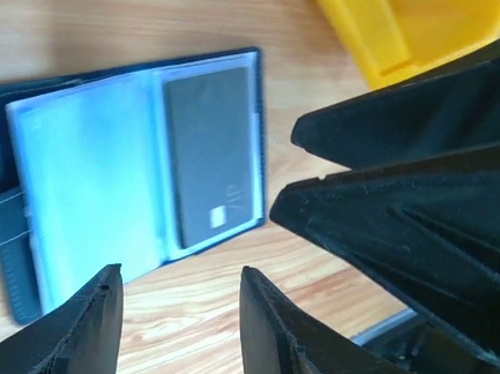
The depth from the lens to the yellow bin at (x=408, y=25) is 29.4 cm.
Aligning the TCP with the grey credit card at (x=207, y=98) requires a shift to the right.
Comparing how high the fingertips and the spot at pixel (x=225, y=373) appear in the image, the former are higher.
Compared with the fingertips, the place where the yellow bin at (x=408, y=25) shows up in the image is higher.
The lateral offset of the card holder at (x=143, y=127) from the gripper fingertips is 1.7 cm to the left.
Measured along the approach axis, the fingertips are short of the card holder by 9.3 cm.
